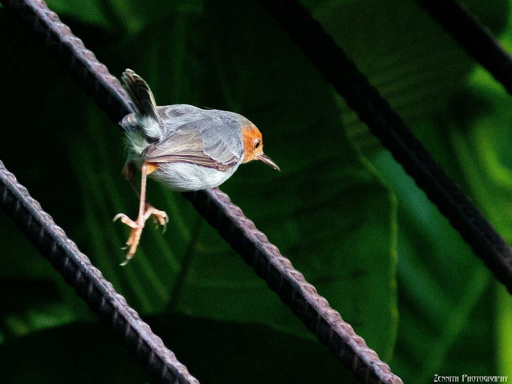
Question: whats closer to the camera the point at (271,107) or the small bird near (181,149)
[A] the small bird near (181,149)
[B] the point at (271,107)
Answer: [A] the small bird near (181,149)

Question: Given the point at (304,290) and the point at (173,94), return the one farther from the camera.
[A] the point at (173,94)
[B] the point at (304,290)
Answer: [A] the point at (173,94)

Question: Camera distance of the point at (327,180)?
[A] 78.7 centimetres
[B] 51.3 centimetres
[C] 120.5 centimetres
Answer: [B] 51.3 centimetres

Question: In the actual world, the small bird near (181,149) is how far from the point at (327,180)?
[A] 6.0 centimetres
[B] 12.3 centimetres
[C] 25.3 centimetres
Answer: [B] 12.3 centimetres

